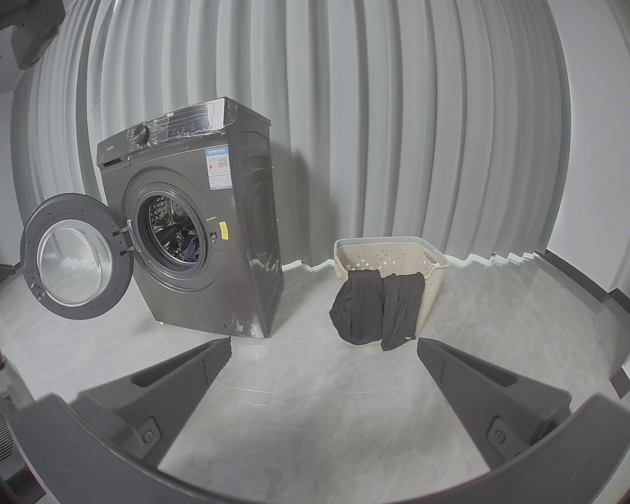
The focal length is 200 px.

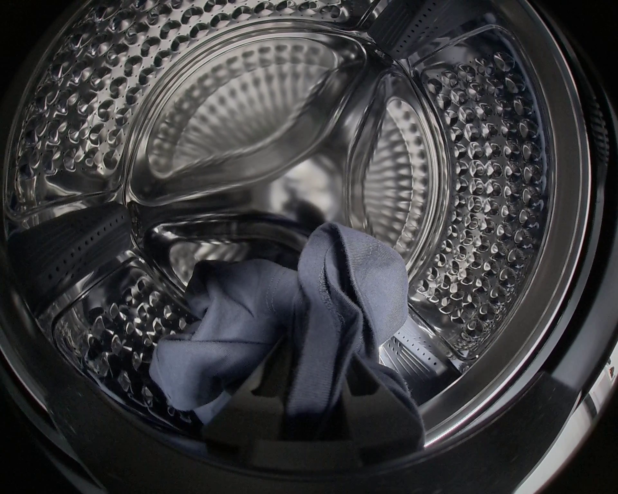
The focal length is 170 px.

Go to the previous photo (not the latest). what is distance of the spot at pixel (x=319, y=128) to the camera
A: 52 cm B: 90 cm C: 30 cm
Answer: B
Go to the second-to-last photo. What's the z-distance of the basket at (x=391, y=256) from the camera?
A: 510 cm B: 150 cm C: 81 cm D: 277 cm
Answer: C
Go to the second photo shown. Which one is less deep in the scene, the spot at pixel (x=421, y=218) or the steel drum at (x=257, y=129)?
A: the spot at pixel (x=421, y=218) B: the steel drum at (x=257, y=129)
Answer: B
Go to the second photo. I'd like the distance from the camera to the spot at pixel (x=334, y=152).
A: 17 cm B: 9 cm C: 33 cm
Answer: A
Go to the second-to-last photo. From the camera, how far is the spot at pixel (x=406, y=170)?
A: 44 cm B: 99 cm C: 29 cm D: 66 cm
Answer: B
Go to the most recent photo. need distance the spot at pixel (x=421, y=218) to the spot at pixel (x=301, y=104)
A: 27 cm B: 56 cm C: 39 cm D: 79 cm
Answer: A
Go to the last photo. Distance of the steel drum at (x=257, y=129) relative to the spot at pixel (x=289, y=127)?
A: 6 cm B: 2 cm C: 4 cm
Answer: C
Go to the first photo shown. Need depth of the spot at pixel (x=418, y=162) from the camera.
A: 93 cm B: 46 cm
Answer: A
